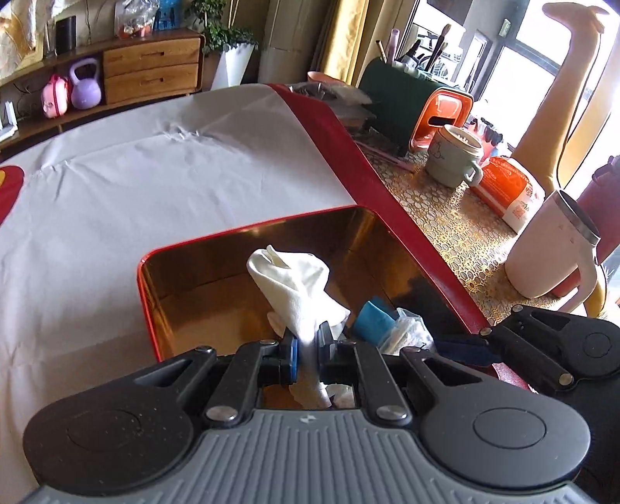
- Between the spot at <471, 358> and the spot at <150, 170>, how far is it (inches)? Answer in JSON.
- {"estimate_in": 14.1}
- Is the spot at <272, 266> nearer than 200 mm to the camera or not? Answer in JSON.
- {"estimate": true}
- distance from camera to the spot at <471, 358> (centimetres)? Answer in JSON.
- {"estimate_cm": 14.1}
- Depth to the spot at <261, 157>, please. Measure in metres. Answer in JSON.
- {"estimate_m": 0.347}
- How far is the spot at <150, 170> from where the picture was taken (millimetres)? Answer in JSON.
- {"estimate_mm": 296}
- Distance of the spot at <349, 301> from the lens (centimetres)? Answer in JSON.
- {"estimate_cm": 23.8}
